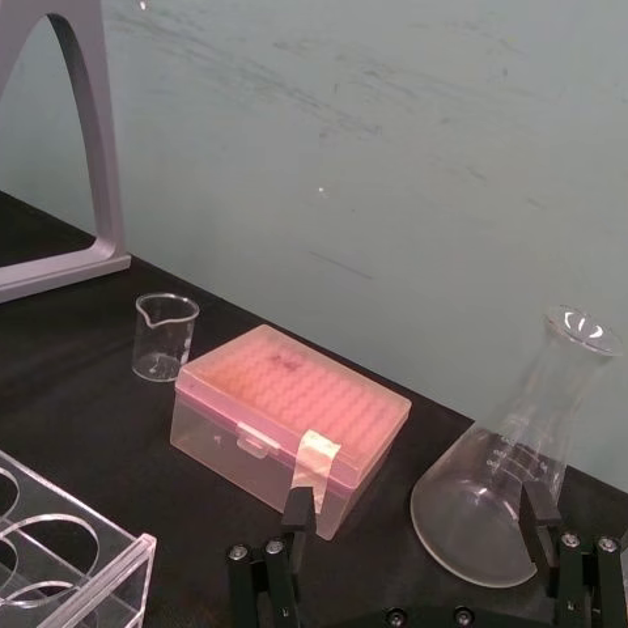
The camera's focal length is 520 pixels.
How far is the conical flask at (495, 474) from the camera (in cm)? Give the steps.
Actual size ≈ 15.7 cm
Edges: (456, 575), (561, 307)
Apparent size = √((561 - 456)² + (575 - 307)²) = 288 px
Depth = focal length · actual size / apparent size = 520 · 15.7 / 288 = 28.3 cm
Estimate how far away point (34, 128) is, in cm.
79.0
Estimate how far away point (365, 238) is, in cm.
68.1
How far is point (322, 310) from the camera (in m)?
0.738
